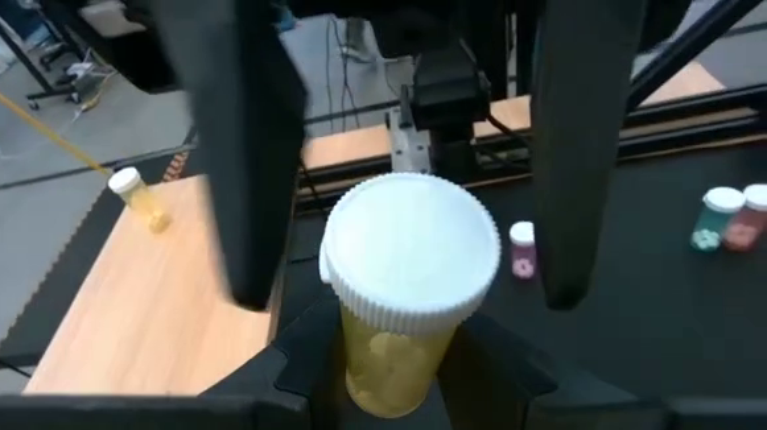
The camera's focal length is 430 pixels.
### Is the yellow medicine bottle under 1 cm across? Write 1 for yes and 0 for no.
0

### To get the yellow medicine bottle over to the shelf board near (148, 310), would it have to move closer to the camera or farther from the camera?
farther

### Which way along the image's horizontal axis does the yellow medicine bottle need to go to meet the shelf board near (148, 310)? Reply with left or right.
left

